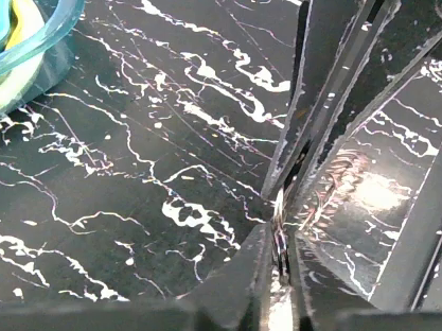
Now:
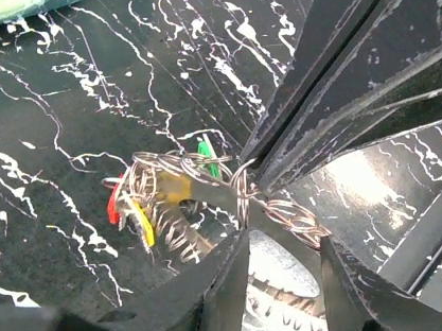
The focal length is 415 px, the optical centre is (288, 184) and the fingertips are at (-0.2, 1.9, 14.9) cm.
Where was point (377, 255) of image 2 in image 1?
[383, 241]
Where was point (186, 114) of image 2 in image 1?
[166, 158]
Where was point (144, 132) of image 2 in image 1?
[132, 184]
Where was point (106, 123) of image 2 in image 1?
[96, 185]
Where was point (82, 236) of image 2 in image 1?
[93, 293]
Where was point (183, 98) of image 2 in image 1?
[161, 144]
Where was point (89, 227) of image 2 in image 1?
[99, 283]
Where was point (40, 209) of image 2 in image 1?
[51, 278]
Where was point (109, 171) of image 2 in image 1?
[107, 227]
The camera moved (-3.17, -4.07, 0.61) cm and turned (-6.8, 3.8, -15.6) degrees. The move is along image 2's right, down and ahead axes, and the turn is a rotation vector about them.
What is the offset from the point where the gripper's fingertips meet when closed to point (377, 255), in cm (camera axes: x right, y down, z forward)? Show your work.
Same point in image 1: (383, 241)
Lens distortion: small
With the camera's turn undone = (383, 241) rotated by (6.8, -3.8, 15.6) degrees = (342, 211)
Disparity in y = 211 - 255 = -44 px
Pixels from centre = 211 - 184 = 27 px
Depth = (focal length * move down - pixels from centre * move ahead) / disparity = (415 * (-4.07) - 27 * 0.61) / (-44) = (-1689.05 - 16.47) / (-44) = -1705.52 / (-44) = 38.8 cm
Right of the camera = (x - centre x) * depth / focal length = (377 - 288) * 38.8 / 415 = 8.3 cm
Down from the camera = (y - centre y) * depth / focal length = (255 - 184) * 38.8 / 415 = 6.6 cm
Offset = (right, down, depth) - fingertips = (8.3, 6.6, 38.8) - (-0.2, 1.9, 14.9) = (8.5, 4.7, 23.9) cm
Between the fingers? no
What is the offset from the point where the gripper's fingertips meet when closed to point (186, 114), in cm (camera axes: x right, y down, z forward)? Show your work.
Same point in image 1: (166, 158)
Lens distortion: small
With the camera's turn undone = (166, 158) rotated by (6.8, -3.8, 15.6) degrees = (152, 70)
Disparity in y = 70 - 114 = -44 px
Pixels from centre = 70 - 184 = -114 px
Depth = (focal length * move down - pixels from centre * move ahead) / disparity = (415 * (-4.07) - (-114) * 0.61) / (-44) = (-1689.05 - (-69.54)) / (-44) = -1619.51 / (-44) = 36.8 cm
Right of the camera = (x - centre x) * depth / focal length = (186 - 288) * 36.8 / 415 = -9.0 cm
Down from the camera = (y - centre y) * depth / focal length = (114 - 184) * 36.8 / 415 = -6.2 cm
Offset = (right, down, depth) - fingertips = (-9.0, -6.2, 36.8) - (-0.2, 1.9, 14.9) = (-8.8, -8.1, 21.9) cm
Between the fingers? no
